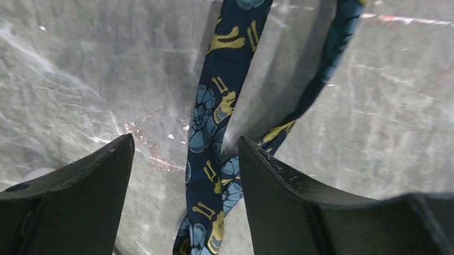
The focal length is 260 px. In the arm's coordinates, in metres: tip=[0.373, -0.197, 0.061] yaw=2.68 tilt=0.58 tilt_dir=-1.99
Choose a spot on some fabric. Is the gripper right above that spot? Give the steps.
Fabric: at (212, 178)
Going straight down, the gripper lands at: (189, 114)
Gap right in the picture: about 0.017 m
Gap up in the picture: about -0.043 m
Picture right, in the arm's axes = (cos(yaw), sin(yaw)) = (cos(2.68), sin(2.68)) = (-0.895, 0.445)
Picture up, in the arm's axes = (-sin(yaw), cos(yaw)) = (-0.445, -0.895)
Move = gap right * picture right + gap up * picture up = 0.017 * (-0.895, 0.445) + (-0.043) * (-0.445, -0.895) = (0.004, 0.046) m
Goal = tip + move = (0.373, -0.197) + (0.004, 0.046) = (0.377, -0.151) m
Length of the move = sqrt(0.004^2 + 0.046^2) = 0.046 m
Lined up (within 0.02 m)? 0.046 >= 0.02, so no
